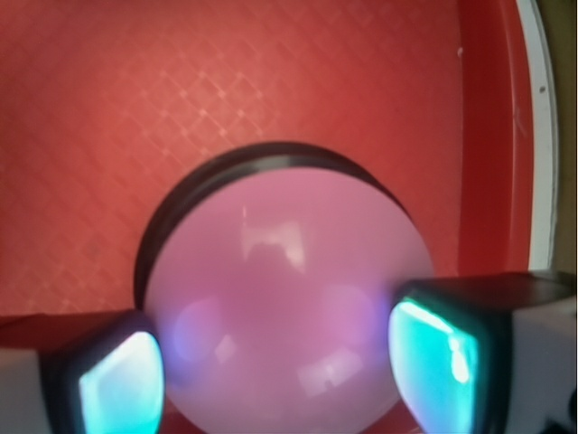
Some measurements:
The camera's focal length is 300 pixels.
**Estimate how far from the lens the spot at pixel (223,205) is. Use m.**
About 0.062 metres from the camera.

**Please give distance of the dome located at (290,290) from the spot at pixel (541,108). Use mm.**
That's roughly 144 millimetres.

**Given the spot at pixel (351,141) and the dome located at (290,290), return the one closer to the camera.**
The dome located at (290,290).

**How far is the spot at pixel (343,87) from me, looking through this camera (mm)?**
Approximately 99 millimetres.

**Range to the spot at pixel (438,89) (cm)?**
The spot at pixel (438,89) sits about 10.4 centimetres away.

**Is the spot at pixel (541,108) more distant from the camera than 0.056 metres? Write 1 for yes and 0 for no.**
1

